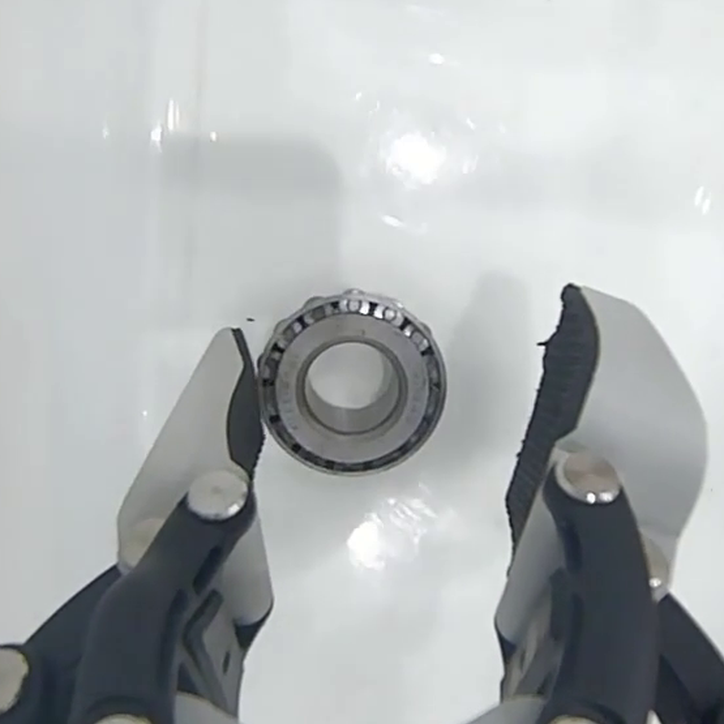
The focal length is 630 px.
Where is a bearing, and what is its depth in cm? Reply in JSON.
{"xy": [352, 397], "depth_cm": 14.1}
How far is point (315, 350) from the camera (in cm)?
13.1
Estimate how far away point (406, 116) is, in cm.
13.0
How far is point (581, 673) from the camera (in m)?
0.064
